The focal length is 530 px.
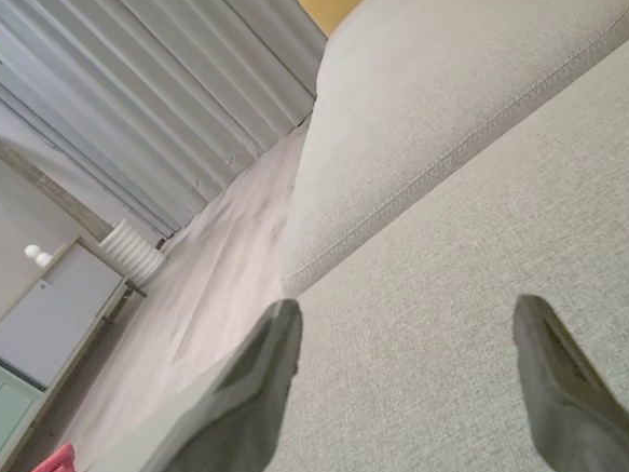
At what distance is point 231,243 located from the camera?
104.01 inches

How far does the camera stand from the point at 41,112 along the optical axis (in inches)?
157.95

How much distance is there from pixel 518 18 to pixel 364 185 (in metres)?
0.28

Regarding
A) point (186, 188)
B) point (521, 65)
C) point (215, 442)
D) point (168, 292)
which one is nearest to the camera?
point (215, 442)

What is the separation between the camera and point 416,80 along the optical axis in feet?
2.46

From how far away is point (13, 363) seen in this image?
2402 millimetres

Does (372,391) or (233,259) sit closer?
(372,391)

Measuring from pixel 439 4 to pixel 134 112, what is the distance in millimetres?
3273

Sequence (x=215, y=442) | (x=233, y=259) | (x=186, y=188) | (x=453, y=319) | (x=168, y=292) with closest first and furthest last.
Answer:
(x=215, y=442)
(x=453, y=319)
(x=233, y=259)
(x=168, y=292)
(x=186, y=188)

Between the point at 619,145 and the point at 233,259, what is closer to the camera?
the point at 619,145

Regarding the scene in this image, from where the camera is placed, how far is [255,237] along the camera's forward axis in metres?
2.42

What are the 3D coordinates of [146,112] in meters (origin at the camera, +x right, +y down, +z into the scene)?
(-1.139, -0.841, 3.962)

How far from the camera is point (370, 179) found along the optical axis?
0.64 m

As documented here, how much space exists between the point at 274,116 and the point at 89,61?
124.0 cm

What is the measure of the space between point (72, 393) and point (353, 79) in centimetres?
244.7

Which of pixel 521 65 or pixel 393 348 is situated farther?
pixel 521 65

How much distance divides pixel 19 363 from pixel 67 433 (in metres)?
0.36

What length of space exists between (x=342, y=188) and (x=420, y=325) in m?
0.41

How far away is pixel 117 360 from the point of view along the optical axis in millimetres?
2645

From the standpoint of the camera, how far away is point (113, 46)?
12.444ft

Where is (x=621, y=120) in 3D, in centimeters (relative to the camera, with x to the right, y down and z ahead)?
(17.7, -6.8, 28.8)

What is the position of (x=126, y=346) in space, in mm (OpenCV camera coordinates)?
(-896, 539, 2713)

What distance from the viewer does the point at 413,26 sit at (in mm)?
1105
